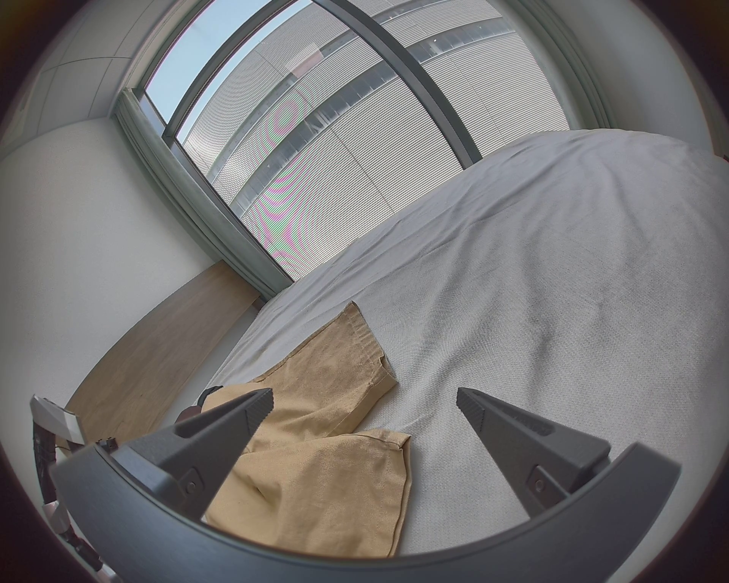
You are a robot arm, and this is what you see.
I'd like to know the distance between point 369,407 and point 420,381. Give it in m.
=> About 0.059 metres.
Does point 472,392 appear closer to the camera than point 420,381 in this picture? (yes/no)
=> Yes
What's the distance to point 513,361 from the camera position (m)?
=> About 0.131 metres.
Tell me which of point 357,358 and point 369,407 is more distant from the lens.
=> Point 357,358, it's more distant.
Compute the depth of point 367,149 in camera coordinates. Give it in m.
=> Close to 0.955 metres.
